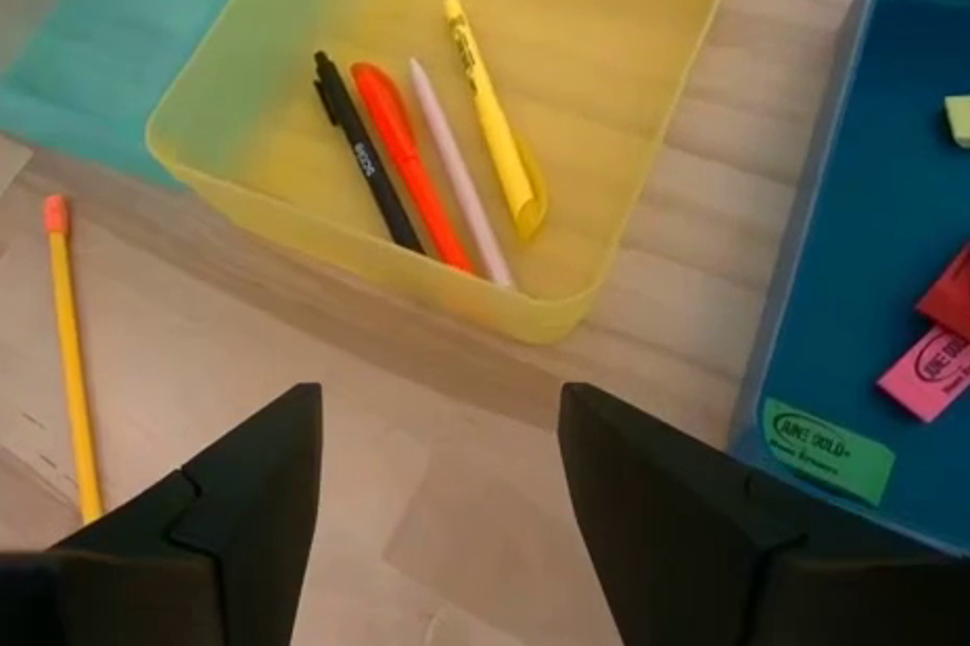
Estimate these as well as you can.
- Which side of centre would the black pen at column 339, row 107 appear on in a copy of this photo wrongly mirrored left-to-right once, right or left? Return JSON.
- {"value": "right"}
- Which direction, left or right, is a sideways-moving arm going if it passes over the yellow highlighter at column 515, row 164 before the black pen at column 339, row 107? Return JSON.
- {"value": "left"}
